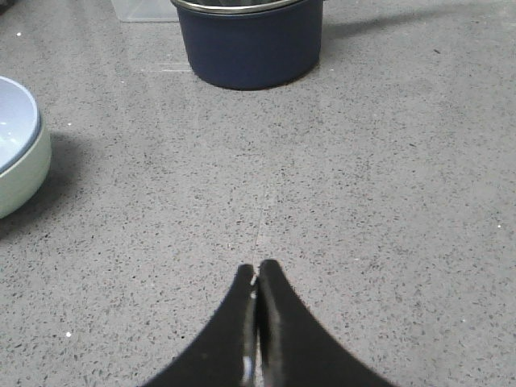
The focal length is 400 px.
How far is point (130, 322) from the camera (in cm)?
25.6
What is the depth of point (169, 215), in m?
0.32
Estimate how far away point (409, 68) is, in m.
0.44
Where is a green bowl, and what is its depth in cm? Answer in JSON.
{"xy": [23, 179], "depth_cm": 30.1}
